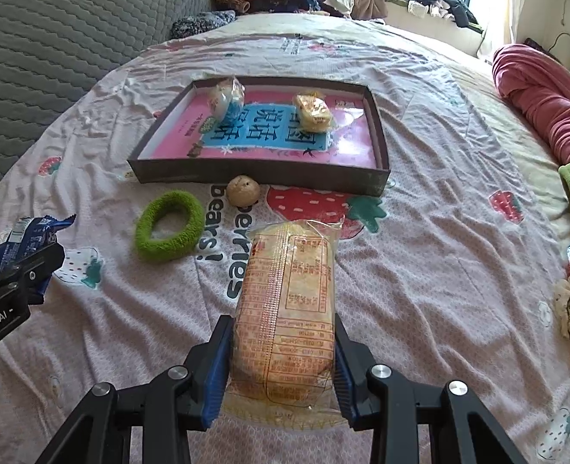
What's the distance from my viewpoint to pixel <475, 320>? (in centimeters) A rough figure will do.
The camera's distance to pixel <475, 320> comes out to 17 centimetres.
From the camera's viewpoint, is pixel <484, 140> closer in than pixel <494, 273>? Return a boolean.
false
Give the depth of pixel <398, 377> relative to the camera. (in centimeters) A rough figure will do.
Seen from the camera, pixel <398, 377> lies at a depth of 7 centimetres.
